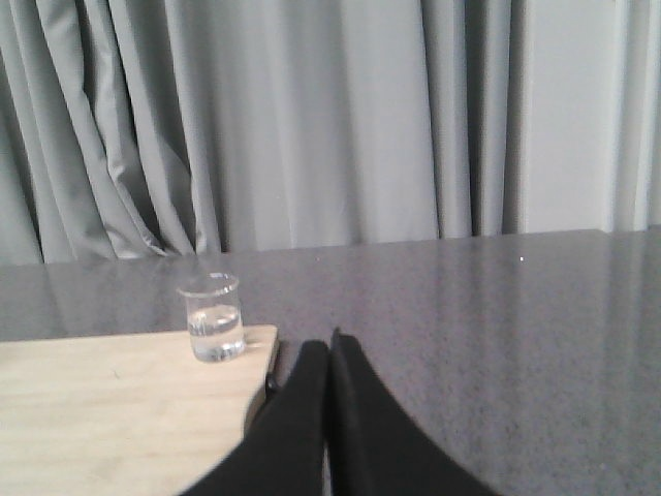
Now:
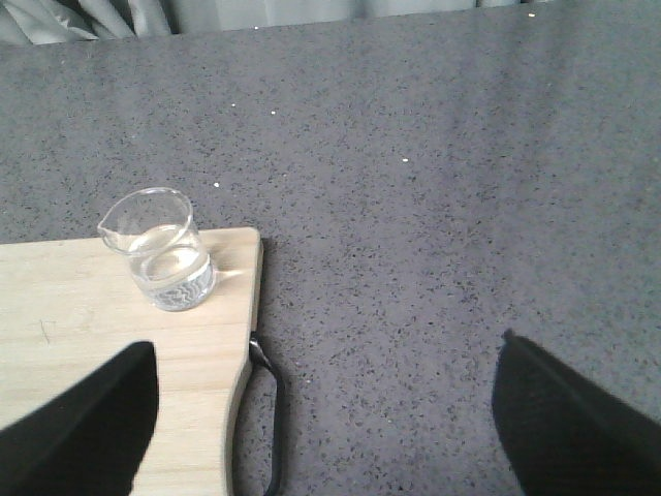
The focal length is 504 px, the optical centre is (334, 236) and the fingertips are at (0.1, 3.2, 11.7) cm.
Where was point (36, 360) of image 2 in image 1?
[108, 387]
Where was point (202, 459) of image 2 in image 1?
[227, 426]
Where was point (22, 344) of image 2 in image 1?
[98, 380]
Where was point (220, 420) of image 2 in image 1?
[241, 409]
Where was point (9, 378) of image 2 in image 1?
[87, 396]
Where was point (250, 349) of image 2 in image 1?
[266, 381]
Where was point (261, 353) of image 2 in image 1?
[274, 387]
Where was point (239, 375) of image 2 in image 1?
[257, 390]
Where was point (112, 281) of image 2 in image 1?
[168, 351]
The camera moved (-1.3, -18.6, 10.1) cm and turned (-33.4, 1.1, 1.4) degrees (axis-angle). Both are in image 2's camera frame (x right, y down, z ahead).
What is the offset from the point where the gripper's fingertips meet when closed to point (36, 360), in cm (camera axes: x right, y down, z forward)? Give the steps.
In image 1: (108, 387)
Lens distortion: small
With the camera's turn undone = (108, 387) rotated by (33.4, -1.1, -1.4) degrees = (97, 90)
Shift in y = 90 - 360 = -270 px
Pixels from centre = 90 - 236 = -146 px
Depth = (focal length · move down - pixels from centre · move ahead) / shift = (504 · (-18.6) - (-146) · 10.1) / (-270) = (-9374.4 - (-1474.6)) / (-270) = -7899.8 / (-270) = 29.3 cm
Right of the camera ≈ -17.1 cm
Down from the camera ≈ 7.1 cm
Offset = (right, down, depth) - fingertips = (-17.1, 7.1, 29.3) - (0.1, 3.2, 11.7) = (-17.2, 3.9, 17.6) cm
Would the fingertips close on that exact spot? no
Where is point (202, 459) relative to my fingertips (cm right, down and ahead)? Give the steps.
In image 1: (227, 426)
Lens distortion: small
With the camera's turn undone = (227, 426) rotated by (33.4, -1.1, -1.4) degrees = (222, 125)
Shift in y = 125 - 459 = -334 px
Pixels from centre = 125 - 236 = -111 px
Depth = (focal length · move down - pixels from centre · move ahead) / shift = (504 · (-18.6) - (-111) · 10.1) / (-334) = (-9374.4 - (-1121.1)) / (-334) = -8253.3 / (-334) = 24.7 cm
Right of the camera = (x - centre x) · depth / focal length = (202 - 334) · 24.7 / 504 = -6.5 cm
Down from the camera = (y - centre y) · depth / focal length = (459 - 236) · 24.7 / 504 = 10.9 cm
Offset = (right, down, depth) - fingertips = (-6.5, 10.9, 24.7) - (0.1, 3.2, 11.7) = (-6.6, 7.7, 13.0) cm
Would the fingertips close on that exact spot? no
